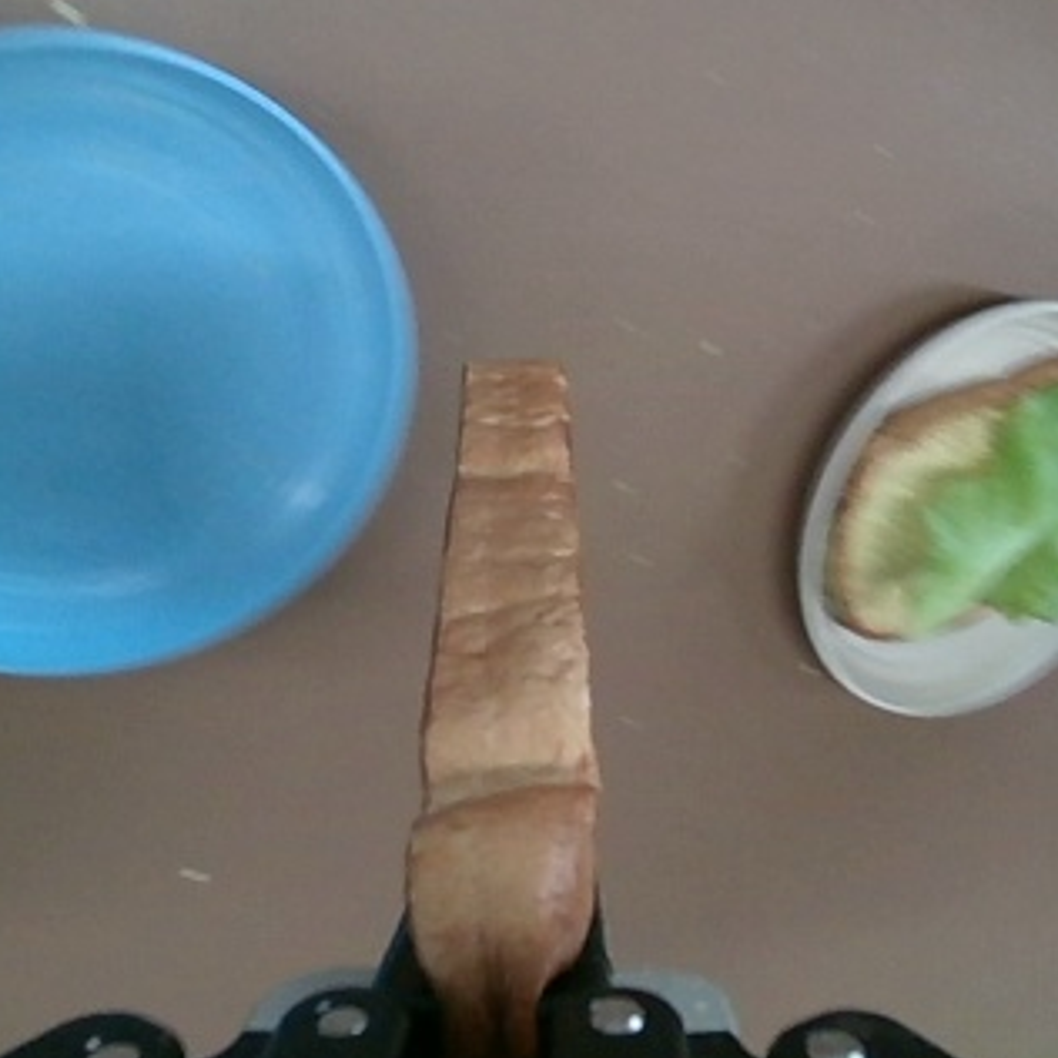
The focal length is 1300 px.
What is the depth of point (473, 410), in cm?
20.1
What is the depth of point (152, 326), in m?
0.402
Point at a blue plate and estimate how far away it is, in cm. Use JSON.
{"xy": [38, 336], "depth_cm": 38.8}
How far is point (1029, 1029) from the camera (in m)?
0.789
